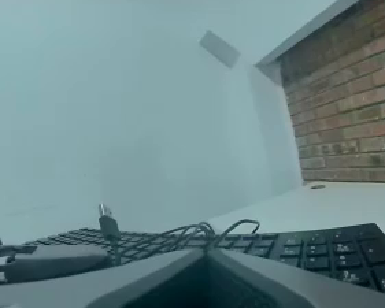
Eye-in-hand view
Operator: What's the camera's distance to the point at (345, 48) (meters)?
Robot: The depth is 0.683 m.
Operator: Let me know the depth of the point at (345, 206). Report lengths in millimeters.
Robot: The camera is 540 mm from the point at (345, 206).
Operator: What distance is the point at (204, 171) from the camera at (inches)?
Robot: 40.8 in, roughly.
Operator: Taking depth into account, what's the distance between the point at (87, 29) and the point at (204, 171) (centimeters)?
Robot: It's about 100.7 cm.
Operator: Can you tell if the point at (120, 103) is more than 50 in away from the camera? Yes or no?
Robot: No
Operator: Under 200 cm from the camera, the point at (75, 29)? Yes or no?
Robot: Yes
